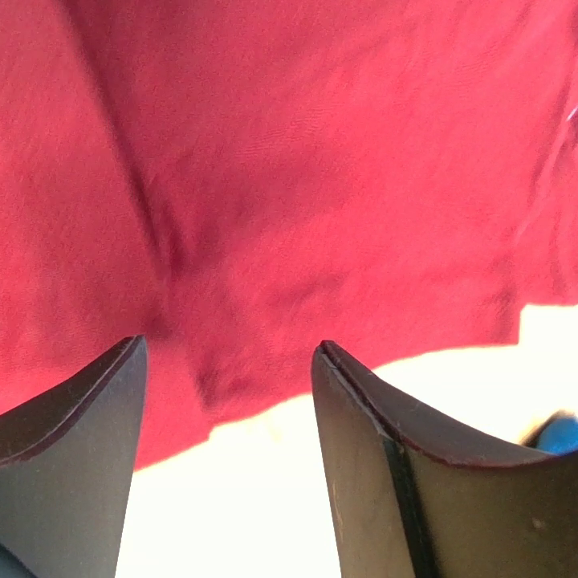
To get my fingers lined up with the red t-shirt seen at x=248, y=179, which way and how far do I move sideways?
right: 7 millimeters
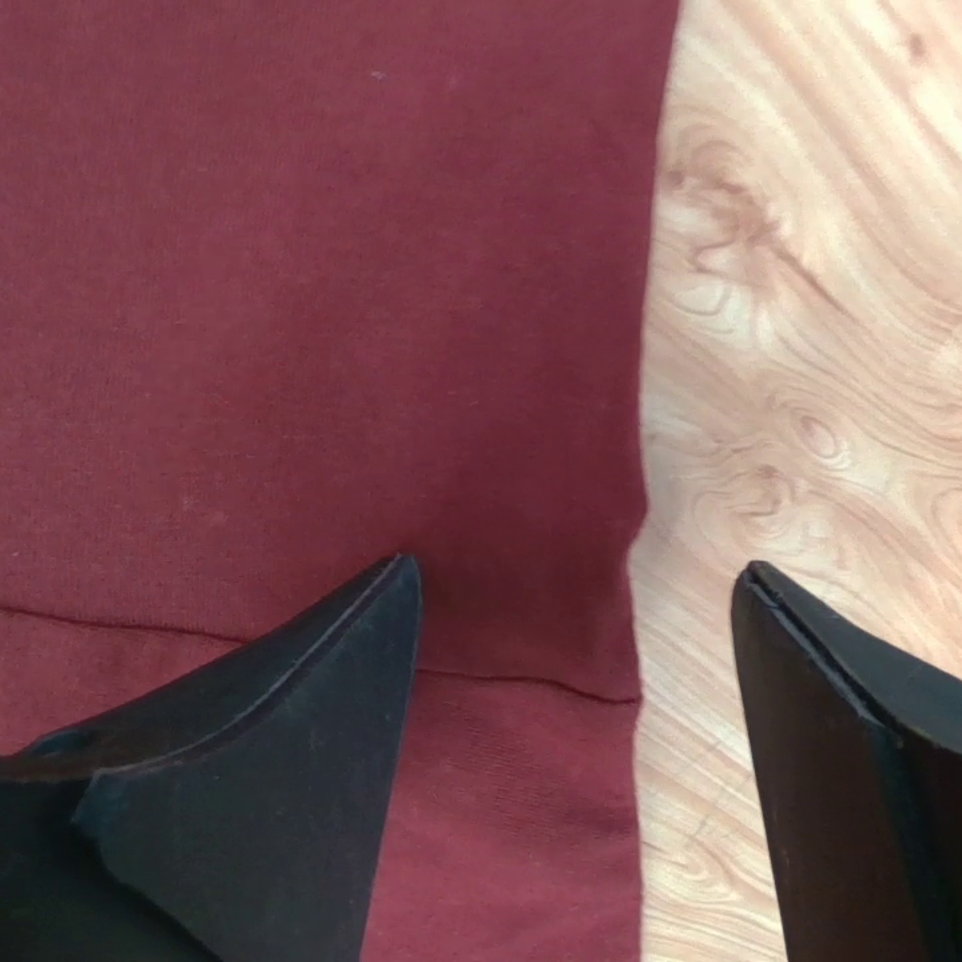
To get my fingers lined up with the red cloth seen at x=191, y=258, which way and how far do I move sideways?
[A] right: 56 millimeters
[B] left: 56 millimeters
[B] left: 56 millimeters
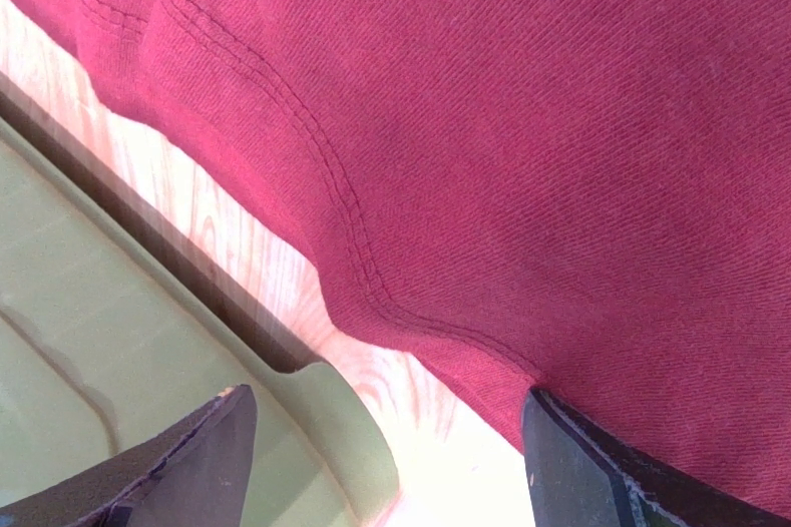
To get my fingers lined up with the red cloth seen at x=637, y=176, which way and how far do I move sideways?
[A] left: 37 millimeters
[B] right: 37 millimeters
[B] right: 37 millimeters
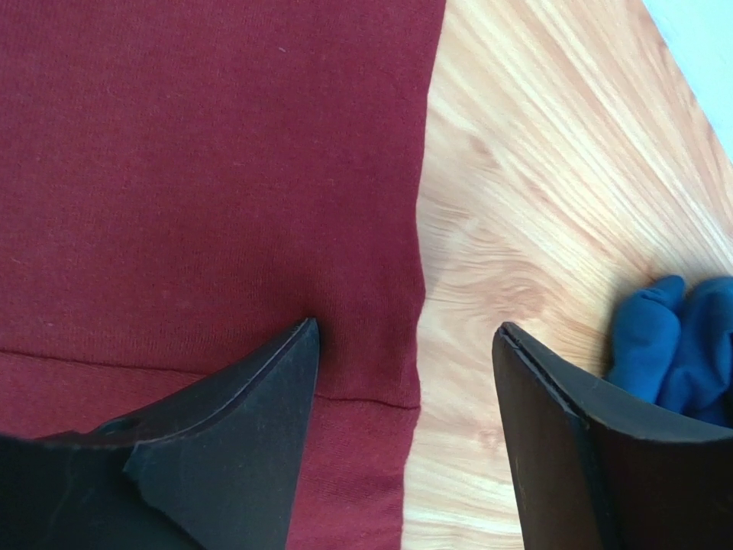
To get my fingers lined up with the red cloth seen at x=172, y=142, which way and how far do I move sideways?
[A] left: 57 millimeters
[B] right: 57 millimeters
[A] left: 57 millimeters
